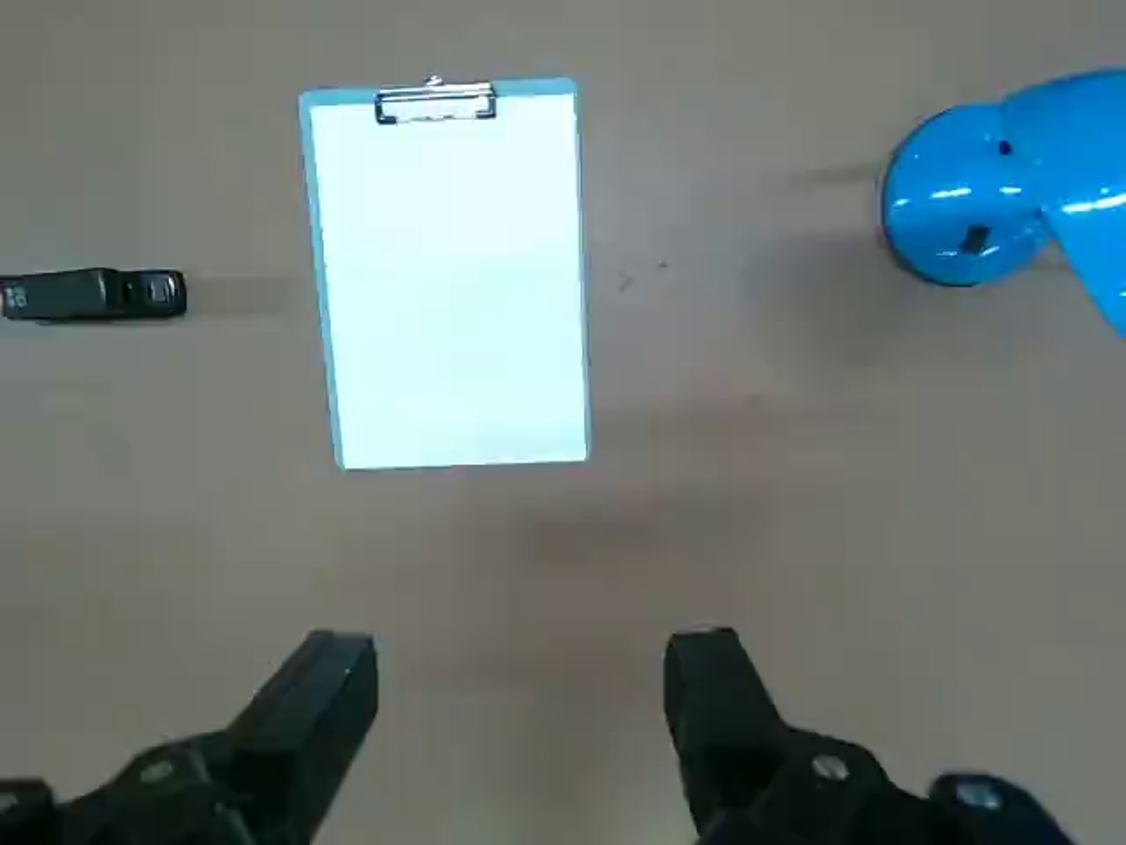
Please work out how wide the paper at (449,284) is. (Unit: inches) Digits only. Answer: 8.8
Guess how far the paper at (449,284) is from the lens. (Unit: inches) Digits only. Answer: 22.1
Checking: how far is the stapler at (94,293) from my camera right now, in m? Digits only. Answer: 0.498
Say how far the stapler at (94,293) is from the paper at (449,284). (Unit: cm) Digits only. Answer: 26.1
